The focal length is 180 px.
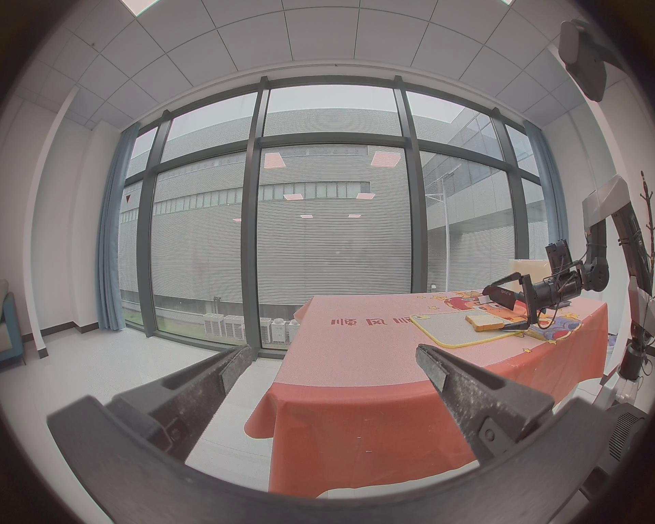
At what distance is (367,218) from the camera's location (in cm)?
151.3

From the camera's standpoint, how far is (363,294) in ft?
5.016

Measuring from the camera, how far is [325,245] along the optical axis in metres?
1.525

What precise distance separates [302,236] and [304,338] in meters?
1.242

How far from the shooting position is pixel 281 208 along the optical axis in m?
1.525

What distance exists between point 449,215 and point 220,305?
233.6 centimetres

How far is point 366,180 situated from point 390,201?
29.0 cm

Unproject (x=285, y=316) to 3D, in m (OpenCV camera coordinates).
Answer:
(-0.380, 0.503, 1.539)

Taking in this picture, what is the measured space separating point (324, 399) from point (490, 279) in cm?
212.5

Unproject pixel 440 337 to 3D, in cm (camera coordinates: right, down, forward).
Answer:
(23.6, 16.0, 31.5)

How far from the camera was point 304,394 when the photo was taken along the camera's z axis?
18.7 cm

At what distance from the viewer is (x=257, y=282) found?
1537 millimetres

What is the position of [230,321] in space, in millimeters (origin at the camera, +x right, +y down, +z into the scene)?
(-915, 581, 1511)

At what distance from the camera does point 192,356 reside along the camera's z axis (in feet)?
4.232

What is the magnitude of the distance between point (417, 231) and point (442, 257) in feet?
1.219

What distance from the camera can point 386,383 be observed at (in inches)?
8.07

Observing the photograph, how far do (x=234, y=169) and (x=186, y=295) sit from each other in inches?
53.82

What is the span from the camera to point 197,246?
1516mm
